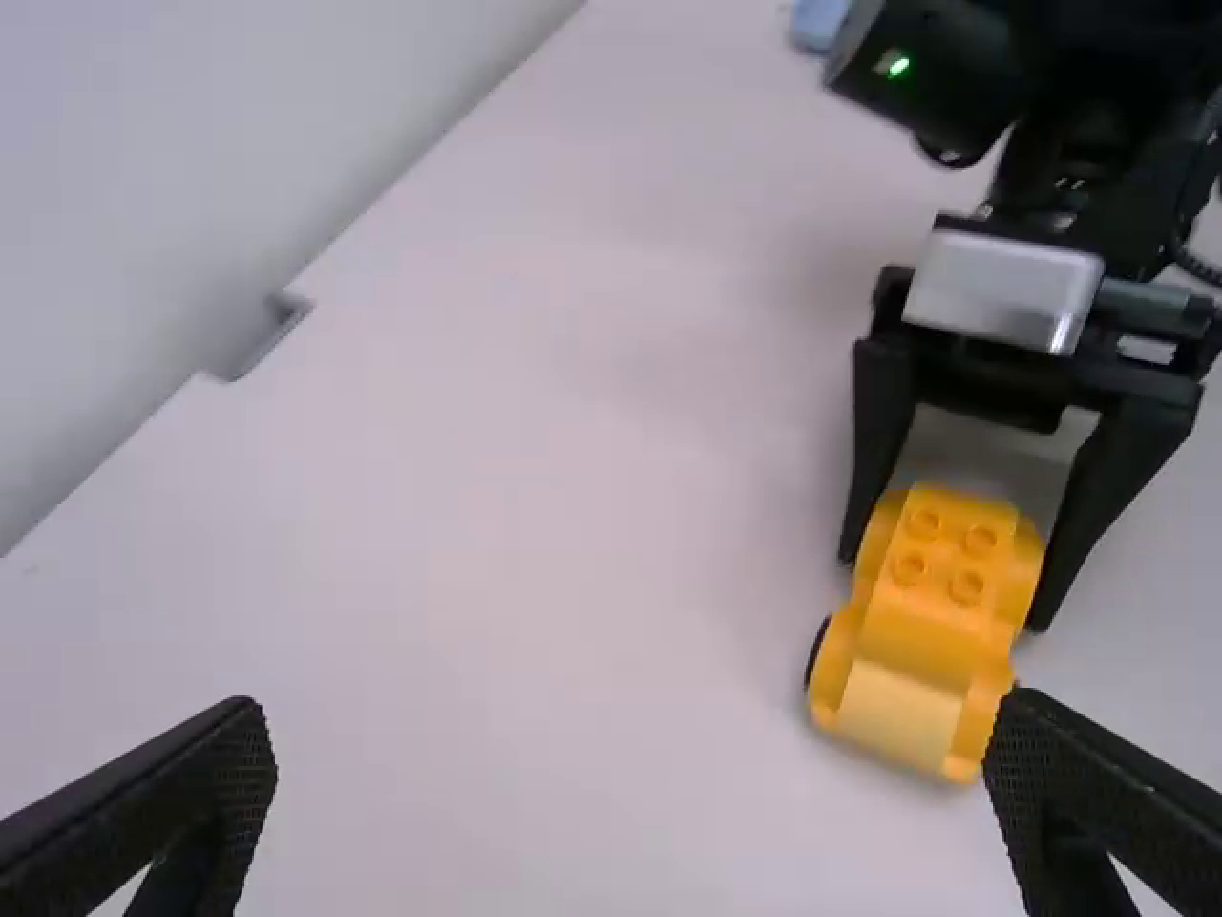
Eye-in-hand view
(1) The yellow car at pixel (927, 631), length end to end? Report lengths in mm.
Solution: Approx. 88 millimeters
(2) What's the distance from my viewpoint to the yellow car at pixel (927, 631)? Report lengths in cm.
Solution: Approx. 21.8 centimeters
